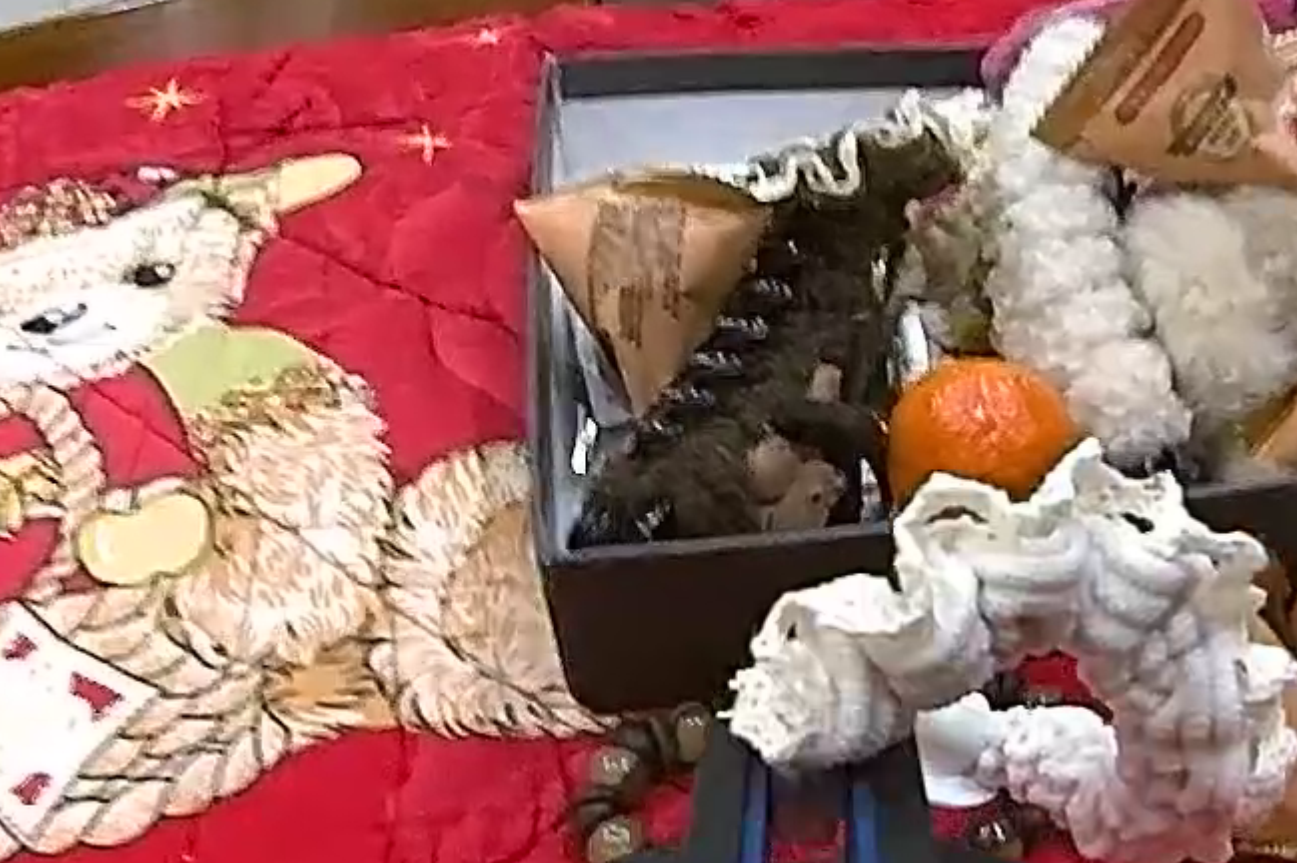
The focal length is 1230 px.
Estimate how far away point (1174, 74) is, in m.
0.240
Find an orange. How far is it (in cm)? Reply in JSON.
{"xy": [976, 416], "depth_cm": 22.1}
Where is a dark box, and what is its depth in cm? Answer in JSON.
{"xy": [654, 624], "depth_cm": 20.3}
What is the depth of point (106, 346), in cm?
29.8
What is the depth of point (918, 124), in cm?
25.6
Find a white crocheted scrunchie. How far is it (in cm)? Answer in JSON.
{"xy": [1098, 570], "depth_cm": 11.9}
